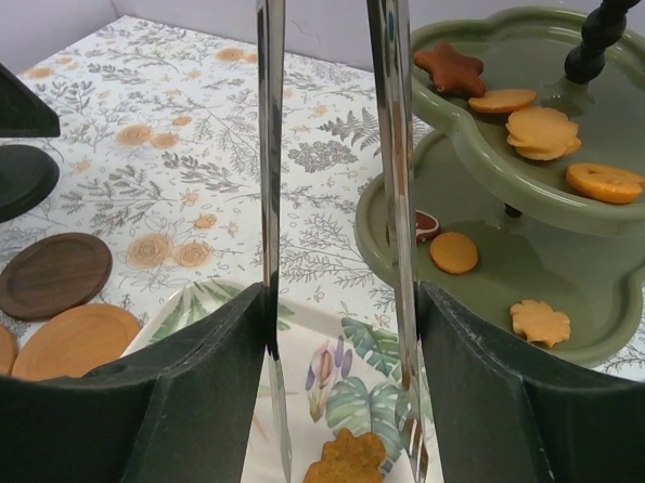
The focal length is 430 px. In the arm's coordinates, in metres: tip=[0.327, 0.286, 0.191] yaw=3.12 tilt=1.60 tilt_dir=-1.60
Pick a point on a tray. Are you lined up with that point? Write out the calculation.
Tray: pixel (589, 276)
Where the gripper would land if lowered straight down: (349, 435)
Error right in the picture ≈ 0.201 m
Error up in the picture ≈ 0.127 m
Picture right, in the arm's axes = (cos(yaw), sin(yaw)) = (cos(3.12), sin(3.12)) = (-1.000, 0.022)
Picture up, in the arm's axes = (-sin(yaw), cos(yaw)) = (-0.022, -1.000)
Move = error right * picture right + error up * picture up = 0.201 * (-1.000, 0.022) + 0.127 * (-0.022, -1.000) = (-0.204, -0.123) m
New position = tip + move = (0.327, 0.286) + (-0.204, -0.123) = (0.123, 0.163) m
Length of the move = sqrt((-0.204)^2 + (-0.123)^2) = 0.238 m
Lined up (within 0.02 m)? 0.238 >= 0.02, so no
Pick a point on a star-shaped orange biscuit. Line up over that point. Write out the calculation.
Star-shaped orange biscuit: pixel (453, 72)
Where the gripper would land if lowered straight down: (349, 435)
Error right in the picture ≈ 0.069 m
Error up in the picture ≈ 0.177 m
Picture right, in the arm's axes = (cos(yaw), sin(yaw)) = (cos(3.12), sin(3.12)) = (-1.000, 0.022)
Picture up, in the arm's axes = (-sin(yaw), cos(yaw)) = (-0.022, -1.000)
Move = error right * picture right + error up * picture up = 0.069 * (-1.000, 0.022) + 0.177 * (-0.022, -1.000) = (-0.073, -0.175) m
New position = tip + move = (0.327, 0.286) + (-0.073, -0.175) = (0.254, 0.111) m
Length of the move = sqrt((-0.073)^2 + (-0.175)^2) = 0.190 m
Already lined up (within 0.02 m)? 0.190 >= 0.02, so no
